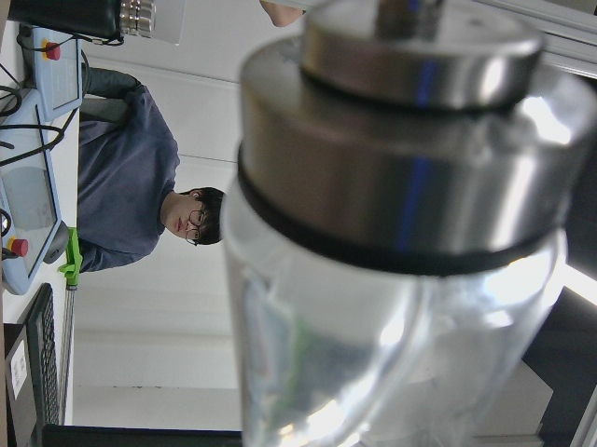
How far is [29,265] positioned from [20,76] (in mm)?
323

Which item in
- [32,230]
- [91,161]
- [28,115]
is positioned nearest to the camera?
[28,115]

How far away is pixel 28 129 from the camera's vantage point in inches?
27.59

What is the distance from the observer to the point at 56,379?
3.369 ft

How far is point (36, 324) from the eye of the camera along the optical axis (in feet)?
2.772

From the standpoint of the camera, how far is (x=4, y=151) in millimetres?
627

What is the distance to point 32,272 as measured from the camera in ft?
2.543

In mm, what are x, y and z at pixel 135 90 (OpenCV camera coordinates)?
(-561, -450, 1474)

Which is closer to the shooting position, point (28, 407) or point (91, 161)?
point (28, 407)

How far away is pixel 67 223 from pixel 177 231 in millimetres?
376

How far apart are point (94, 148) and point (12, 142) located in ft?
2.274

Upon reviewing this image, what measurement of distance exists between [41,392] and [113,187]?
675 millimetres

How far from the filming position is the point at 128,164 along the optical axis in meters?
1.386

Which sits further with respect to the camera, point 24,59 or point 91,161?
point 91,161

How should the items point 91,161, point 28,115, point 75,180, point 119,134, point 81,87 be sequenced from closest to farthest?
point 28,115
point 81,87
point 75,180
point 91,161
point 119,134

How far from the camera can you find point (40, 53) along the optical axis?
71.0cm

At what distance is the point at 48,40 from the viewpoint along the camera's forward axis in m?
0.730

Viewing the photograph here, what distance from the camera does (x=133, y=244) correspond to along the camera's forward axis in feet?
4.763

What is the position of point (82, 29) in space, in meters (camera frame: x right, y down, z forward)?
(-0.276, -0.246, 0.547)

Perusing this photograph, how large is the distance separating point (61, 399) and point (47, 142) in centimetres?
73.5

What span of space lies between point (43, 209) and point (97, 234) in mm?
598

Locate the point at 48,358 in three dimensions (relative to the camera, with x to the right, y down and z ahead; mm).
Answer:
(-543, 294, 929)

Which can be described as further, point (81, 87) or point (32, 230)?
point (81, 87)
